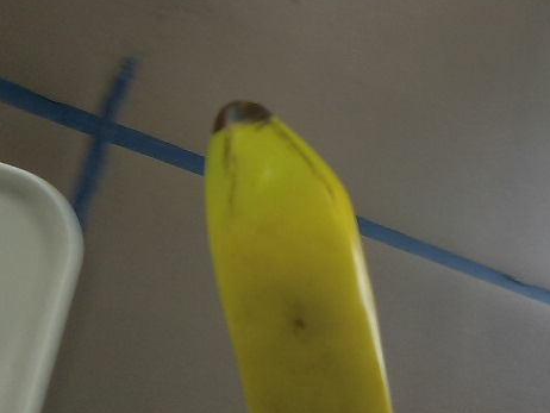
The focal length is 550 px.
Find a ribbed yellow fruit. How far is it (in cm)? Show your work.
Pixel: (283, 238)
Edges: (220, 293), (363, 261)
Size in pixels = sqrt((363 - 220)^2 + (293 - 261)^2) = 147 px
True size: about 3.0 cm
Distance = focal length * true size / size in pixels = 550 * 3.0 / 147 = 11.2 cm
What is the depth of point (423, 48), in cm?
36.5
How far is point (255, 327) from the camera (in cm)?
10.9
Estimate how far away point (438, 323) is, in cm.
36.2
